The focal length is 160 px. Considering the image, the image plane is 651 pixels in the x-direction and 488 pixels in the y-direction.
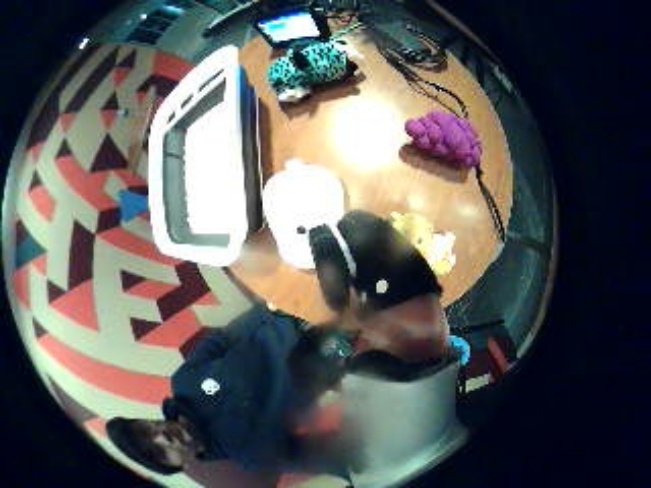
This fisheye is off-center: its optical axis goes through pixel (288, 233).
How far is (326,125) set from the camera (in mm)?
224

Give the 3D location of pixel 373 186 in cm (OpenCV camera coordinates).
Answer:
(12.7, -7.1, 21.4)

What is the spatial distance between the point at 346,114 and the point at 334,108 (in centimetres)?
2.4

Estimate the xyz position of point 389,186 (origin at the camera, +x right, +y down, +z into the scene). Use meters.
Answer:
(0.149, -0.071, 0.204)

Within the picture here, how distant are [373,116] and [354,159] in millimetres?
79

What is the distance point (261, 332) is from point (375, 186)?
0.557 m

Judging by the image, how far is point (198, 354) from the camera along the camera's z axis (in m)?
0.391

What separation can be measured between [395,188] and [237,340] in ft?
2.078

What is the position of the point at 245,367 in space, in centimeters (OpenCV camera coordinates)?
(-12.6, 38.8, 35.8)

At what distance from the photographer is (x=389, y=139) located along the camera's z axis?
0.619 ft

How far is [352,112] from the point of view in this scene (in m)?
0.202

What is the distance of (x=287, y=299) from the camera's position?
0.318 m

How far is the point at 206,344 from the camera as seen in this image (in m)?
0.441

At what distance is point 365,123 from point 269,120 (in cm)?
17.7

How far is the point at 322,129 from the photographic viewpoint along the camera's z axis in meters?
0.228

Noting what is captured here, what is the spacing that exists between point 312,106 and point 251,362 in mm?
644

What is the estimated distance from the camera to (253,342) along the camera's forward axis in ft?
1.514

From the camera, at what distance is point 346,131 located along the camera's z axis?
0.213m
